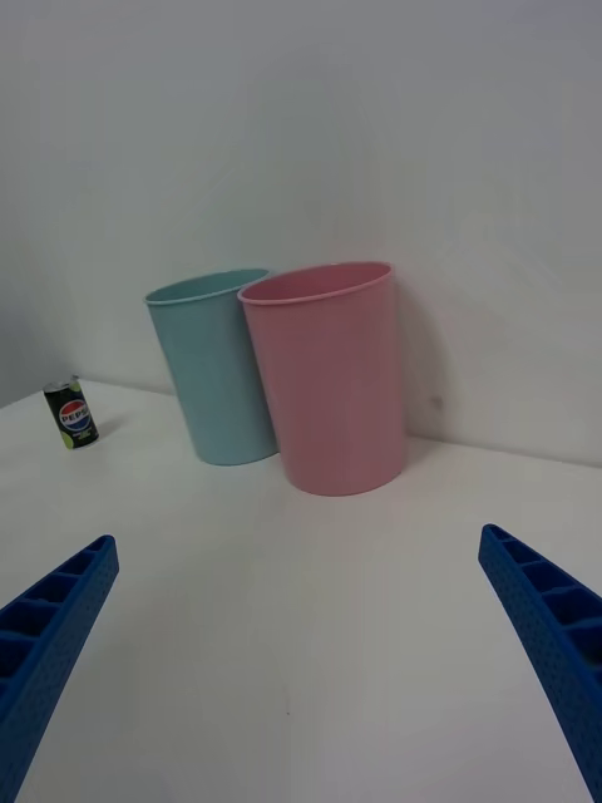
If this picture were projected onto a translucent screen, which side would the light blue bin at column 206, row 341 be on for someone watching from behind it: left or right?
Right.
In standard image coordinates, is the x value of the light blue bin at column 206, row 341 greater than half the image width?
No.
